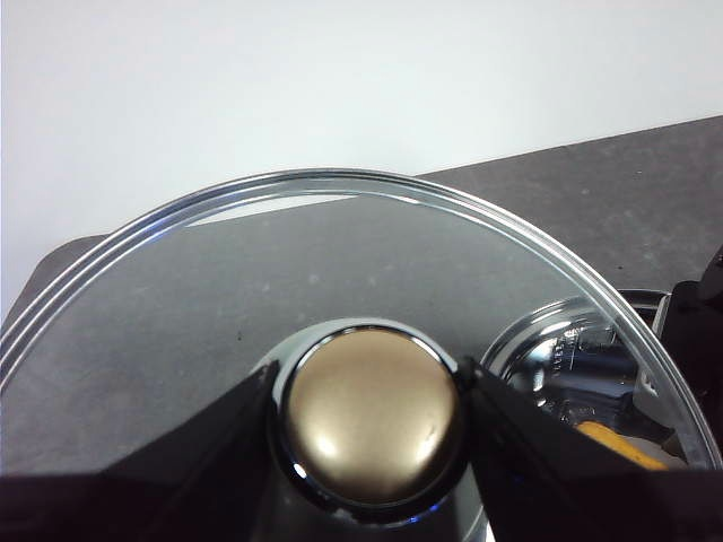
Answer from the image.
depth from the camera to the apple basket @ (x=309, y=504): not visible
